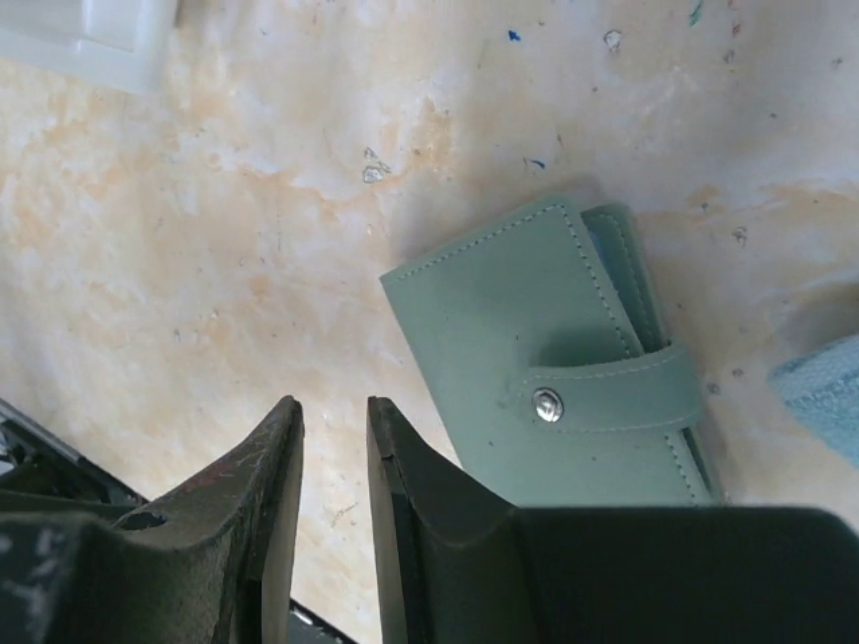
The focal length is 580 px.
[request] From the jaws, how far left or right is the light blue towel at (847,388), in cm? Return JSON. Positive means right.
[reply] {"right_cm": 10.6}
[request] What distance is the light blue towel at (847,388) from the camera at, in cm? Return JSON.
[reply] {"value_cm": 11.8}
